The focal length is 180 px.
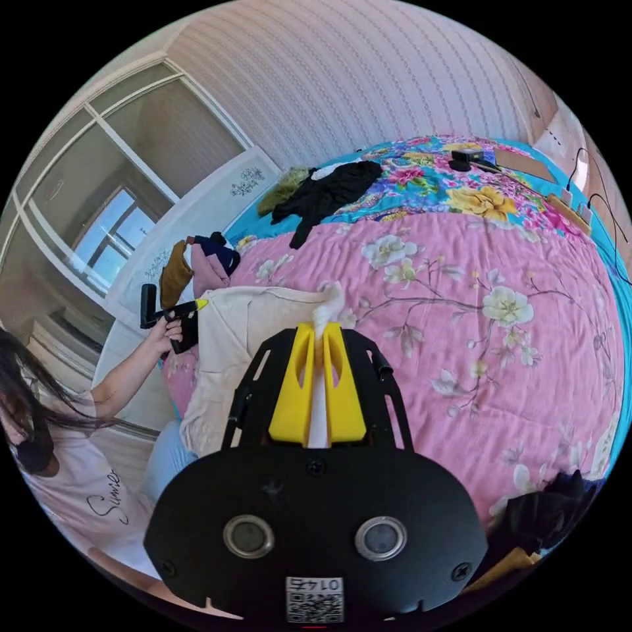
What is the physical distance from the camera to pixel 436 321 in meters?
0.253

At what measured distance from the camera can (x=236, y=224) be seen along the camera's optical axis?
3.976 ft

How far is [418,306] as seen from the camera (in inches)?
10.98

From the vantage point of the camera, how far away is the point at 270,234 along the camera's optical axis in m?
0.769

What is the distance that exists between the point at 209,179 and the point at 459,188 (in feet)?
5.149

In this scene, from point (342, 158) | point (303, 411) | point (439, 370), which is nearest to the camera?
point (303, 411)

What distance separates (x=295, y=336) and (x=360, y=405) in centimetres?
5.3

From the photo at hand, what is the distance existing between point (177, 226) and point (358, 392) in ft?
4.922

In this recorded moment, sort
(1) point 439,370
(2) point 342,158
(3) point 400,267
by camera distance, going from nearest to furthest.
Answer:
(1) point 439,370
(3) point 400,267
(2) point 342,158

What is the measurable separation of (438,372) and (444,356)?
0.026 metres

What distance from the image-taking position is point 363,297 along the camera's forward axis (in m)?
0.347

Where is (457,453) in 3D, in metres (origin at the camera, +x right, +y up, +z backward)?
(0.174, -0.163, -0.155)

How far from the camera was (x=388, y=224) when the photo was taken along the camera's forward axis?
16.81 inches

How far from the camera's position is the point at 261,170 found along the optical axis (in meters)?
1.265

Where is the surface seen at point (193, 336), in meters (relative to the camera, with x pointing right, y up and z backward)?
(-0.446, -0.050, -0.576)

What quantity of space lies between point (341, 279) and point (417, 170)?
58.5 cm

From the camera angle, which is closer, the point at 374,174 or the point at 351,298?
the point at 351,298

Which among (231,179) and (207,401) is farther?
(231,179)

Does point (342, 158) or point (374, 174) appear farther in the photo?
point (342, 158)

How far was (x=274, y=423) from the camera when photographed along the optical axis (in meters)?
0.061

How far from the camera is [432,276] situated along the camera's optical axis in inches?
11.31

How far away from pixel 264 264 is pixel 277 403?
0.619 metres

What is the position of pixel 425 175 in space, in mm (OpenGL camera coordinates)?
(377, 514, -459)
